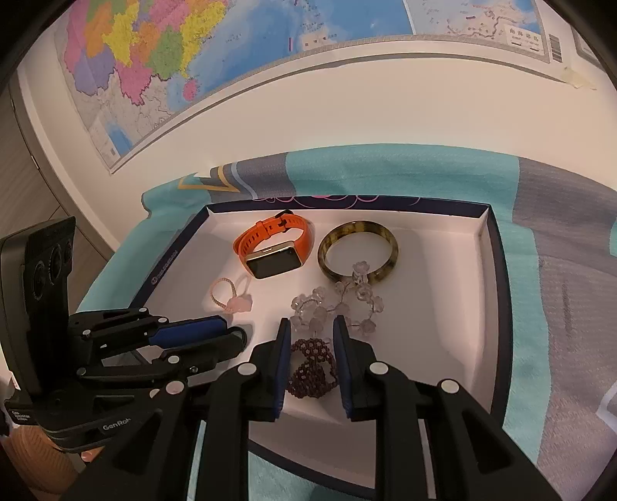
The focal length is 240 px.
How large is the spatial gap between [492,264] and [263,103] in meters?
0.273

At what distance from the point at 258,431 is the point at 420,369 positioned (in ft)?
0.340

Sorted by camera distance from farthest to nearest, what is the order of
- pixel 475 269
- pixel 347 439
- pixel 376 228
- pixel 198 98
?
pixel 198 98
pixel 376 228
pixel 475 269
pixel 347 439

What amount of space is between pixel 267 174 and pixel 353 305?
0.204 meters

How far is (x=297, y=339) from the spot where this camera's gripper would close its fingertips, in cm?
2.6

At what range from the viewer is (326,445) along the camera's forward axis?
0.337 ft

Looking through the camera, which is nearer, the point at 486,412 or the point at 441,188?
the point at 486,412

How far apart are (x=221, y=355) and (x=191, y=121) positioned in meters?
0.324

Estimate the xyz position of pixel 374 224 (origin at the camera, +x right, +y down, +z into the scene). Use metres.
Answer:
(0.052, -0.034, 0.184)

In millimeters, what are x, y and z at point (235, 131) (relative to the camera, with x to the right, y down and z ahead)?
(-99, -179, 266)

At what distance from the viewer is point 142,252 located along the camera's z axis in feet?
1.077

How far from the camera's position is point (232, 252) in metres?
0.234

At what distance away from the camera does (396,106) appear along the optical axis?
0.175 m

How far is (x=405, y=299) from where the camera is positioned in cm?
14.6

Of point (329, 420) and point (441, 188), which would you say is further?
point (441, 188)

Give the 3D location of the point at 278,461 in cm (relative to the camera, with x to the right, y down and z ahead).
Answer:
(-1.5, 9.2, 8.3)

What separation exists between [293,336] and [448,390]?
0.355ft

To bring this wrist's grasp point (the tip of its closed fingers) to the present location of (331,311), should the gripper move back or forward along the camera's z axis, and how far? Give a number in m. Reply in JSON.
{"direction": "forward", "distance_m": 0.025}

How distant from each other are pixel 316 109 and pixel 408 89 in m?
0.099

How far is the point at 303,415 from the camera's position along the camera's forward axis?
11.8 centimetres

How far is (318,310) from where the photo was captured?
159 mm

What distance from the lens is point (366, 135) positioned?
212 mm

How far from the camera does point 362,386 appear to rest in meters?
0.071

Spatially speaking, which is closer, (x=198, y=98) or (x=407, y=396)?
(x=407, y=396)

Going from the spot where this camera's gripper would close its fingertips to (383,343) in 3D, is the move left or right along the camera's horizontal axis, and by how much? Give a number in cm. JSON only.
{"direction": "right", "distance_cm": 4.3}

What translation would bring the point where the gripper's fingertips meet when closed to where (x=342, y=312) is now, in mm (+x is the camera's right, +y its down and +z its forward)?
(20, -7, 21)

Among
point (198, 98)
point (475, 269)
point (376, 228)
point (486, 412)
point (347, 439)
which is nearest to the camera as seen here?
point (486, 412)
